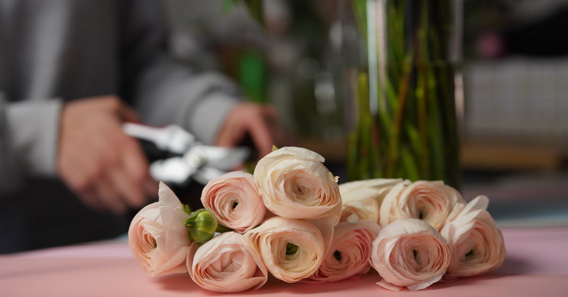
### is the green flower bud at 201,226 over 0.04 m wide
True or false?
false

